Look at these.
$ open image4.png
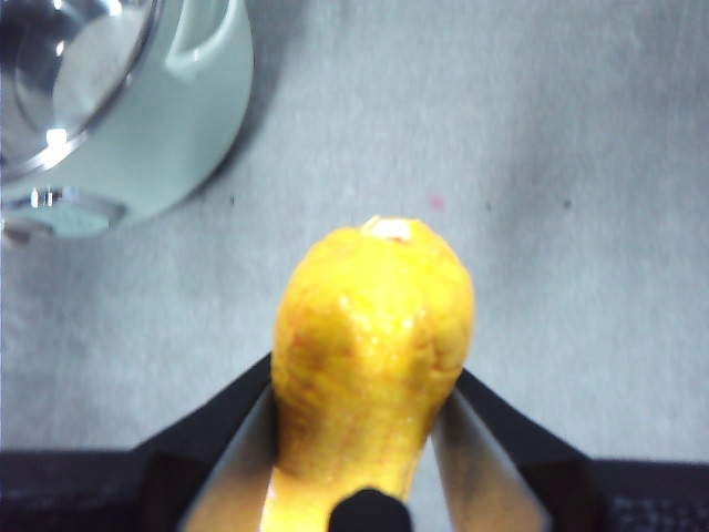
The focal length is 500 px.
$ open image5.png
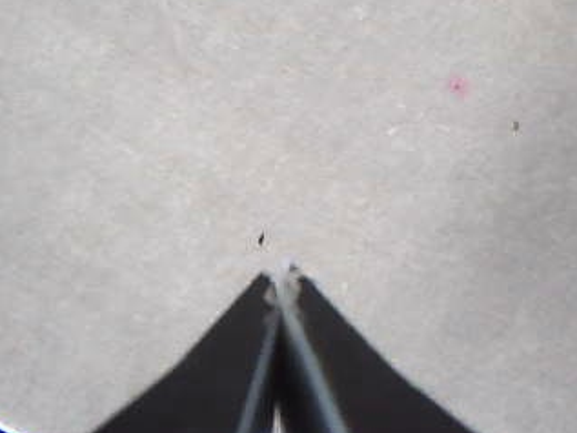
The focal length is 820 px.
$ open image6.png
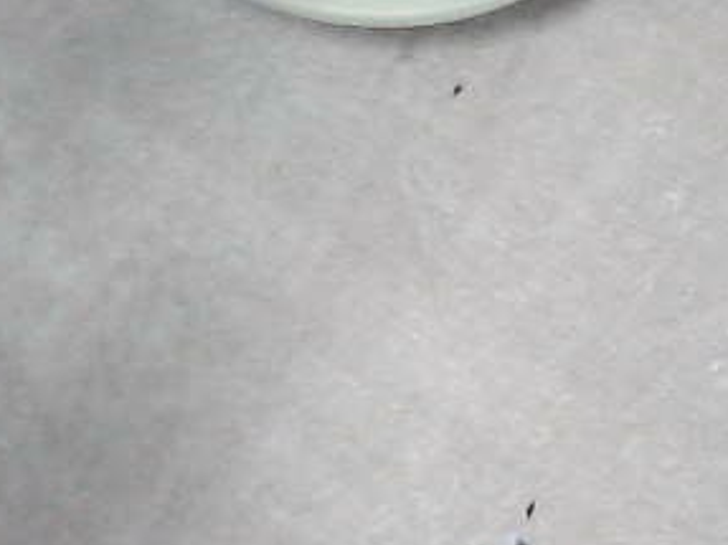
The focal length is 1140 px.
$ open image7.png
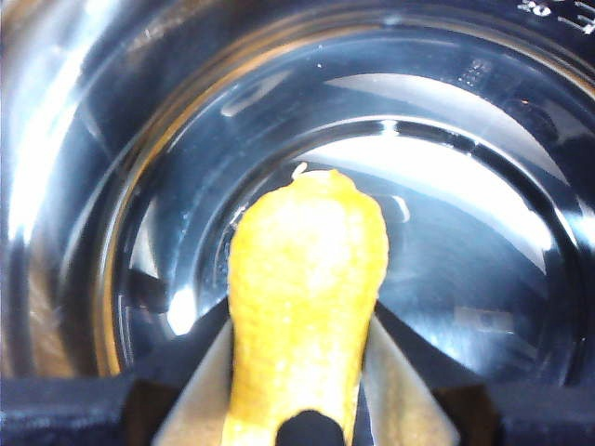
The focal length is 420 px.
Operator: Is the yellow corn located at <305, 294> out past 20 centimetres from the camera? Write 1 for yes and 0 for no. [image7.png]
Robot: 0
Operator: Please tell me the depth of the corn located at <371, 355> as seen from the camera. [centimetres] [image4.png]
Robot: 9.4 centimetres
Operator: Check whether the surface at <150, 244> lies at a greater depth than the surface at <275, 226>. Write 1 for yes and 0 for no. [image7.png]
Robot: 1
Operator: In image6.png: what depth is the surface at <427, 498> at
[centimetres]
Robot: 40.0 centimetres
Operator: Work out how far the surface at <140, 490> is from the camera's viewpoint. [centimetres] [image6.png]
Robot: 40.3 centimetres
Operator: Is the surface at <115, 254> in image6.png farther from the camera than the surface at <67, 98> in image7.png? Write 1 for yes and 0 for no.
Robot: 1
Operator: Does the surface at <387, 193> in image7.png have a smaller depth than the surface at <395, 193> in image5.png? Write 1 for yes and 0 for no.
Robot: 1
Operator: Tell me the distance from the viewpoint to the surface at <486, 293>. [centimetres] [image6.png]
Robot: 42.4 centimetres
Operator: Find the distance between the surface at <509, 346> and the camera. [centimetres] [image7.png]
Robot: 16.2 centimetres
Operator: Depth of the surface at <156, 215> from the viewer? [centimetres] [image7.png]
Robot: 15.2 centimetres
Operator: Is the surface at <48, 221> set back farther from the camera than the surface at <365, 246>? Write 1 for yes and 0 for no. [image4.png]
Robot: 1
